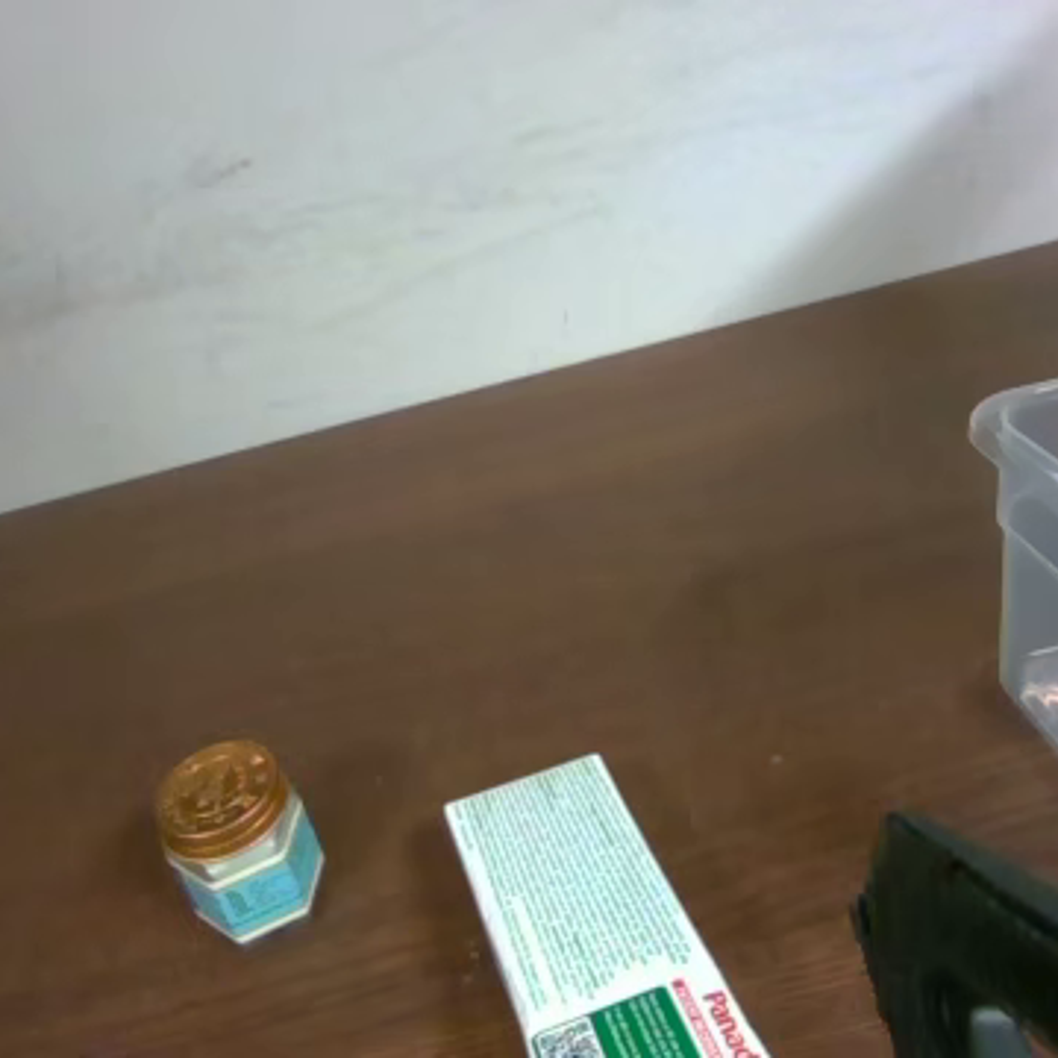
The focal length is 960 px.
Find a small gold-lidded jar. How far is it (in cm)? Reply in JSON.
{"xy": [236, 824], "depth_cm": 27.6}
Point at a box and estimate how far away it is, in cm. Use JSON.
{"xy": [621, 994], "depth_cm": 22.1}
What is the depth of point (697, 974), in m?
0.221
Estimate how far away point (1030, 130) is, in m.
0.572
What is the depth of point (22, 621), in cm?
50.8
